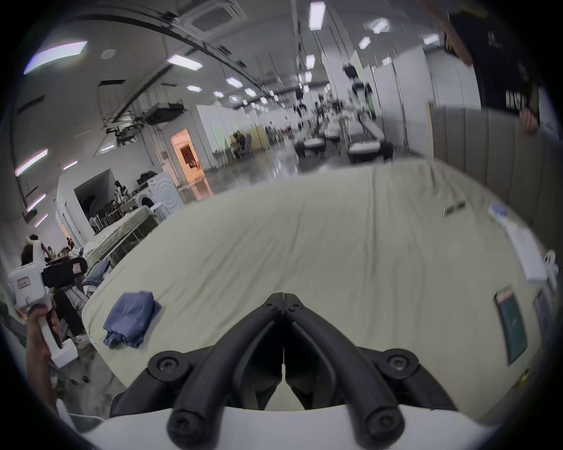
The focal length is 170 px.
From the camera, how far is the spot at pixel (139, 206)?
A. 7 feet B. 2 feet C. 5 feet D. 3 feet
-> A
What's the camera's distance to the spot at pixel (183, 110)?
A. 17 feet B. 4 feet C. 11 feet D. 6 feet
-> A
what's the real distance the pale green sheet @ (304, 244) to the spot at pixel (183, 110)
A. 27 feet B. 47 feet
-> A
